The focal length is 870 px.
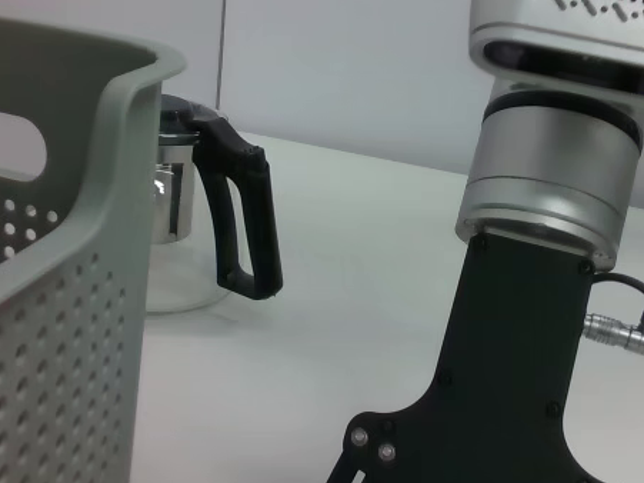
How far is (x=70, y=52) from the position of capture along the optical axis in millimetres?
318

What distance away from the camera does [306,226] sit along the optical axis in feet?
2.270

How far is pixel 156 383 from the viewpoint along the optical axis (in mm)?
458

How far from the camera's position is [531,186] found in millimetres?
264

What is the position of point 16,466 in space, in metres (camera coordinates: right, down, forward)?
(-0.081, 0.060, 0.235)

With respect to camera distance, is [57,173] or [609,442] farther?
[609,442]

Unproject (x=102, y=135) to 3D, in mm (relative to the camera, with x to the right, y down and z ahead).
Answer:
(-61, -29, 240)

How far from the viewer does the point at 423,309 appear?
22.66 inches

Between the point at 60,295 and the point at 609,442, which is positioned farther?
the point at 609,442

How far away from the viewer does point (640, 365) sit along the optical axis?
0.538m

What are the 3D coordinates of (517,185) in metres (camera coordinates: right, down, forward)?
(0.060, -0.017, 0.266)

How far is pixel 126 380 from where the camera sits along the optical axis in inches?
12.02

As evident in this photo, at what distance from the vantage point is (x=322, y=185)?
795mm

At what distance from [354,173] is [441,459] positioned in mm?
586

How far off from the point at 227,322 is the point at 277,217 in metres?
0.190

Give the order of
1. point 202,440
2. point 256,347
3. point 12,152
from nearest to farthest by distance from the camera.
point 202,440, point 256,347, point 12,152

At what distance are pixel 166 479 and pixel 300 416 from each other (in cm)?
8.2

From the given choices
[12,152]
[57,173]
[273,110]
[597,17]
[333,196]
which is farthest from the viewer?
[273,110]

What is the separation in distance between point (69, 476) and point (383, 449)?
0.316ft

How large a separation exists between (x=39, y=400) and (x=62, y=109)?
127mm

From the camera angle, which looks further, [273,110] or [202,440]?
[273,110]

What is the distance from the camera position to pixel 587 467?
431 mm

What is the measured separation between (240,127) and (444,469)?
0.706m
